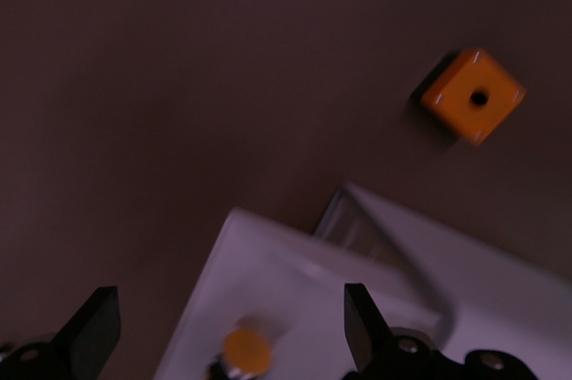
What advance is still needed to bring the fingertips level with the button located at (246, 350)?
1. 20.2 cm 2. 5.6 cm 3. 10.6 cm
3.
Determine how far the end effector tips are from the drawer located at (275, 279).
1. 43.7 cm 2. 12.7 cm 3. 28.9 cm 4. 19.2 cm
2.
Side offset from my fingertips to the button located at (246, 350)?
0.4 cm right
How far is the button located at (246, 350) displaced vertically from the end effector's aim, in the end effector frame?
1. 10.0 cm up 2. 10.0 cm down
2.
